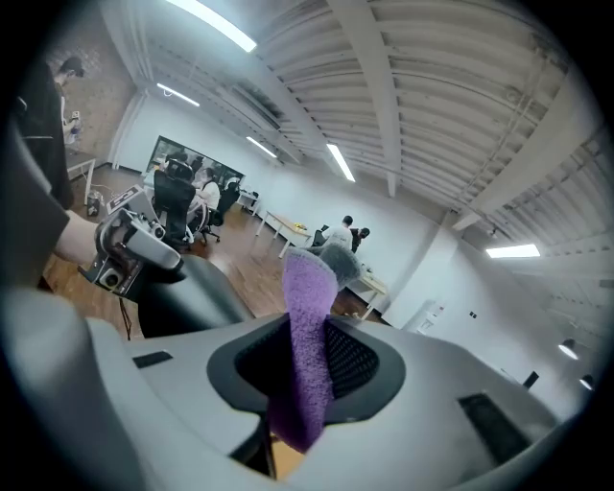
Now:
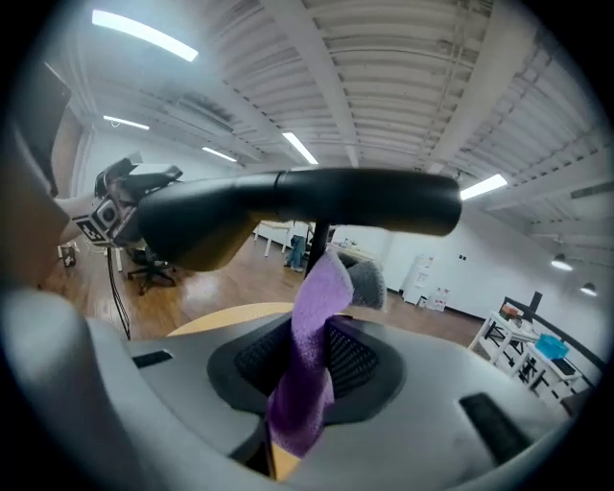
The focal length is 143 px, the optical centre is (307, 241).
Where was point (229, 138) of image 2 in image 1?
[274, 134]
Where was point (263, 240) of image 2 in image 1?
[282, 240]
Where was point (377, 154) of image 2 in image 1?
[416, 187]
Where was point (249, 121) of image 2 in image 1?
[297, 122]
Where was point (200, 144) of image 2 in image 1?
[246, 132]
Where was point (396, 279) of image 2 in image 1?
[401, 319]
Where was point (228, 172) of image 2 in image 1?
[266, 165]
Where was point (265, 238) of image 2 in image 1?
[284, 238]
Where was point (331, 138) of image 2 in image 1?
[374, 159]
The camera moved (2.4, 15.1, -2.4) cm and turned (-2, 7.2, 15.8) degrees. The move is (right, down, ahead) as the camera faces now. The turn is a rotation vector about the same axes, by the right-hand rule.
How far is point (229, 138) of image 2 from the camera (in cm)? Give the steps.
In image 1: (274, 134)
Lens distortion: too large to triangulate
Depth: about 343.3 cm
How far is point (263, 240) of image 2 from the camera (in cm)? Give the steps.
In image 1: (282, 240)
Lens distortion: small
Without the rotation = (282, 240) rotated by (2, -7.2, -15.8) degrees = (263, 245)
Parallax in y = 245 - 240 = 5 px, too small to triangulate
Depth: about 479.4 cm
